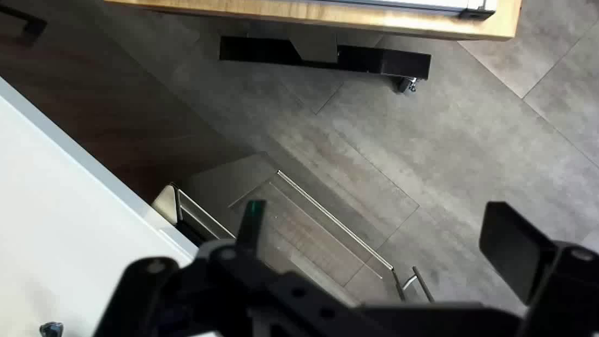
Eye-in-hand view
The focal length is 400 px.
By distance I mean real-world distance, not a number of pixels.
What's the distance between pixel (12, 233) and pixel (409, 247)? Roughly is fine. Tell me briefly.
They're about 107 cm apart.
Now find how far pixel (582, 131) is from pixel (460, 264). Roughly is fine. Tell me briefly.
It comes to 53 cm.
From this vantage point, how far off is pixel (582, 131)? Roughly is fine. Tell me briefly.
The depth is 119 cm.
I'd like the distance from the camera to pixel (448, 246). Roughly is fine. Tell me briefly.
Roughly 127 cm.
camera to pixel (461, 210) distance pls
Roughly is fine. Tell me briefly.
Approximately 126 cm.
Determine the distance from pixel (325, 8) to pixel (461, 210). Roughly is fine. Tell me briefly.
Close to 94 cm.
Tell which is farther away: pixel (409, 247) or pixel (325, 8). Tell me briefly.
The farther one is pixel (409, 247).
